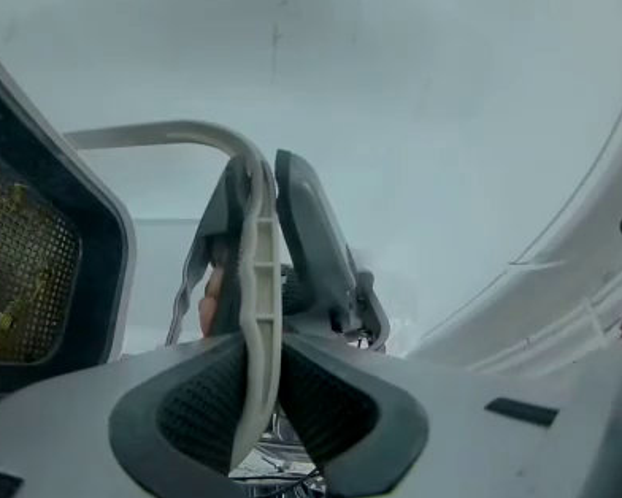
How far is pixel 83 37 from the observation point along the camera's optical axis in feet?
0.628

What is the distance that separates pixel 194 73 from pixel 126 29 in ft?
0.470

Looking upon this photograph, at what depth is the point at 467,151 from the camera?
1.566ft

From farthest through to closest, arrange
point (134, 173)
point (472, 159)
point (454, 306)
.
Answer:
point (454, 306)
point (472, 159)
point (134, 173)

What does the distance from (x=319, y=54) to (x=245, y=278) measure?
0.379m

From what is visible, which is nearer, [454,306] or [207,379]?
[207,379]

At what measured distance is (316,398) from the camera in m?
0.087

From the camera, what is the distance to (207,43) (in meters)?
0.265

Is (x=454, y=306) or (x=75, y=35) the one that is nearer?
(x=75, y=35)

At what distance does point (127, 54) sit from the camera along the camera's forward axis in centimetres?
24.2

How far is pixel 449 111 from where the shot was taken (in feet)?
1.338

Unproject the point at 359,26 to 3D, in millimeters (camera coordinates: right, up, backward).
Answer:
(93, 335, -284)

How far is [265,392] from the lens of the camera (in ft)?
0.324

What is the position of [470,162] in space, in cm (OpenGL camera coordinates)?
(37.1, 18.4, -49.9)

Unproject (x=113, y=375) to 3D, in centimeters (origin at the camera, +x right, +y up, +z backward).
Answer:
(-6.1, -4.4, -5.7)

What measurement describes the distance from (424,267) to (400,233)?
0.200 metres

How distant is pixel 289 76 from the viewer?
328 mm

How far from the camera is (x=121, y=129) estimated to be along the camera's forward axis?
0.123 m

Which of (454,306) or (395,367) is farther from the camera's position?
(454,306)

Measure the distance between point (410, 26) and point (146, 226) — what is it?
0.667m

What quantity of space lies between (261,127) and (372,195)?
28.3 cm

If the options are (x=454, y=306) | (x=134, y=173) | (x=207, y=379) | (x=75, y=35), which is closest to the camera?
(x=207, y=379)

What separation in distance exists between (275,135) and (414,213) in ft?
1.275
